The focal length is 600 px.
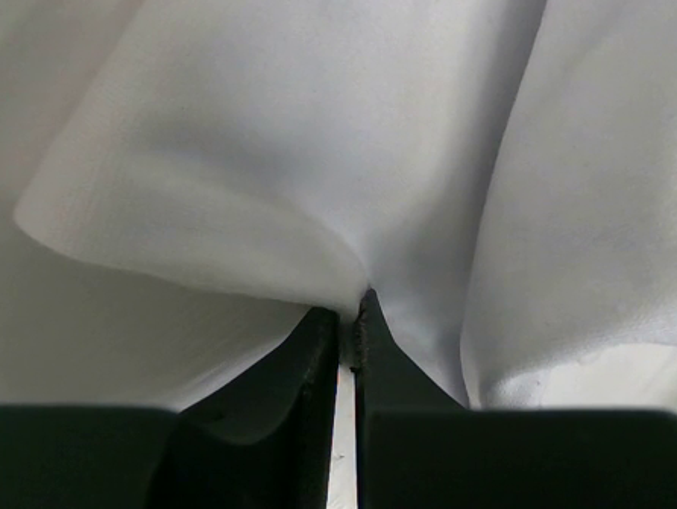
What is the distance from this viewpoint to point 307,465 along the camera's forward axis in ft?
0.272

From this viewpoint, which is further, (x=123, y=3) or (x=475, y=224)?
(x=475, y=224)

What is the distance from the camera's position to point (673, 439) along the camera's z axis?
3.2 centimetres

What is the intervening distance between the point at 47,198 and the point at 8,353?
3.1 centimetres

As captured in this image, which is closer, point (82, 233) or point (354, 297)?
point (82, 233)

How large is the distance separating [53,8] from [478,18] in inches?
3.34

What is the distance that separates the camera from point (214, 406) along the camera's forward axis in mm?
80

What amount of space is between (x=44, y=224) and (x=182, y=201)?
0.87 inches

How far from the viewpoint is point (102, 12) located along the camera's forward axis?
0.089 m

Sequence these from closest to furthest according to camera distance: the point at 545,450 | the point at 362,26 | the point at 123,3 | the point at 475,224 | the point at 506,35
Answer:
the point at 545,450 < the point at 123,3 < the point at 362,26 < the point at 506,35 < the point at 475,224

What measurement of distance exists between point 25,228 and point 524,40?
0.112 m

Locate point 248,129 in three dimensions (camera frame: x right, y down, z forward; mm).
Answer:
(-16, -22, 108)

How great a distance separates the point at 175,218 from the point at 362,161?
41mm

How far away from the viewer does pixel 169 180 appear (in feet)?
0.340

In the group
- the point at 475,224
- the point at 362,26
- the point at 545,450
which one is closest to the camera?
the point at 545,450

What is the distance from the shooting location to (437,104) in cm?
13.1

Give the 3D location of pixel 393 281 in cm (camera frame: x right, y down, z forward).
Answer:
(1.4, 0.7, 15.2)

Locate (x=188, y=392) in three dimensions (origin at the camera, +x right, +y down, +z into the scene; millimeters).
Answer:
(-33, 31, 136)

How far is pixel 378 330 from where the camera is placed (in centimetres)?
11.5

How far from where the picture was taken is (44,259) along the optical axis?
0.102 meters

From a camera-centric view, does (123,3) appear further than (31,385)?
No

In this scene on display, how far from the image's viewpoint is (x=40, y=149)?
0.308ft
